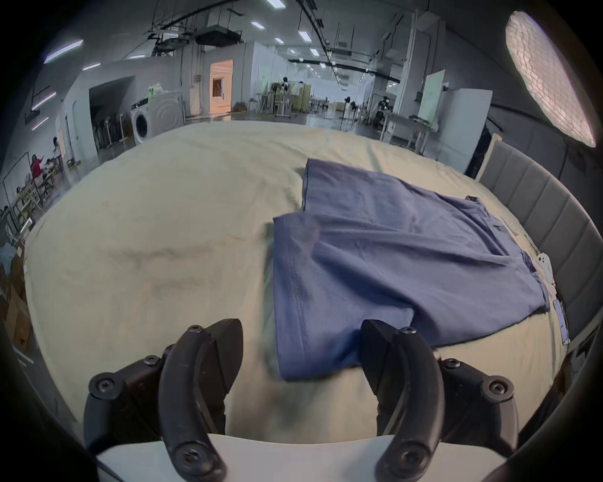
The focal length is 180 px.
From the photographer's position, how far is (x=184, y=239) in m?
0.16

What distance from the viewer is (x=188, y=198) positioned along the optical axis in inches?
8.57

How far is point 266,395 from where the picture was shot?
8.3 cm

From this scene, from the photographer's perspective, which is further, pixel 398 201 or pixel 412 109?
pixel 412 109

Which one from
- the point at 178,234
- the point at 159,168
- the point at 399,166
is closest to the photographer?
the point at 178,234

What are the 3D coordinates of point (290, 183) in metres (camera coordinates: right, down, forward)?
(-0.017, -0.090, 0.267)

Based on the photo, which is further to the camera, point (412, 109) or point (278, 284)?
point (412, 109)

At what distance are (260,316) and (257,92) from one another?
7125 millimetres

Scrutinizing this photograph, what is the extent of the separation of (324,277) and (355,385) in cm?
9.0

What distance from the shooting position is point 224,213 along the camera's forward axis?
0.20m

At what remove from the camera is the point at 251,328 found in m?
0.11

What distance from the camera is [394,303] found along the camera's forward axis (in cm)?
13.9

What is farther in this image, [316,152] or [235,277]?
[316,152]

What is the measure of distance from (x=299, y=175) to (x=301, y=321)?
9.54 inches

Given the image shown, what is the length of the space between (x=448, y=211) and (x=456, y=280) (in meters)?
0.20

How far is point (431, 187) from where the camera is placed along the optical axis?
0.38 m

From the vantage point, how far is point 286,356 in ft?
0.32

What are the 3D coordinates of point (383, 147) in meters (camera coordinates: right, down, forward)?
(0.346, -0.403, 0.640)

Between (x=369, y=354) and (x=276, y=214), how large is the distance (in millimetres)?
171

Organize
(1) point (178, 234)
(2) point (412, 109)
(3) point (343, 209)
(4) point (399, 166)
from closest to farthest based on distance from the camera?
(1) point (178, 234) < (3) point (343, 209) < (4) point (399, 166) < (2) point (412, 109)

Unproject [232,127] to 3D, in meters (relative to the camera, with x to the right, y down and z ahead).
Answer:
(-0.298, -0.493, 0.630)

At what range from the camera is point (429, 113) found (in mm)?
2408

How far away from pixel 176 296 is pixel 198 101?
7.90m
